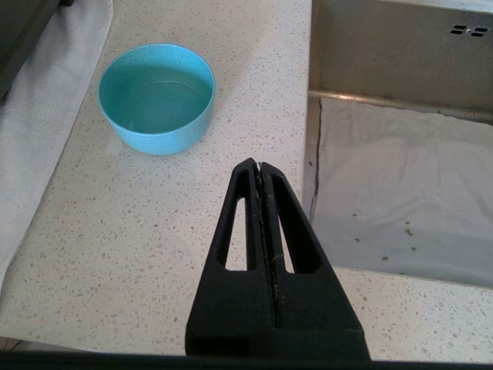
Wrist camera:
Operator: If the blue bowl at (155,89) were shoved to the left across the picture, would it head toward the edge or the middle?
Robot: the edge
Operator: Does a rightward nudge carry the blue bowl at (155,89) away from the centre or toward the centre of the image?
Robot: toward the centre
